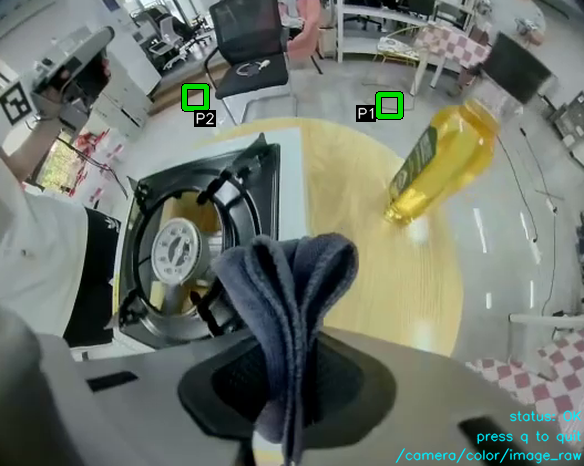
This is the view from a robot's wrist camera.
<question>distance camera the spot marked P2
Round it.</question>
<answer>Approximately 167 centimeters</answer>
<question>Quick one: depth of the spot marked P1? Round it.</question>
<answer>Approximately 117 centimeters</answer>
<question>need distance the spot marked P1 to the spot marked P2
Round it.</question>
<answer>Approximately 227 centimeters</answer>
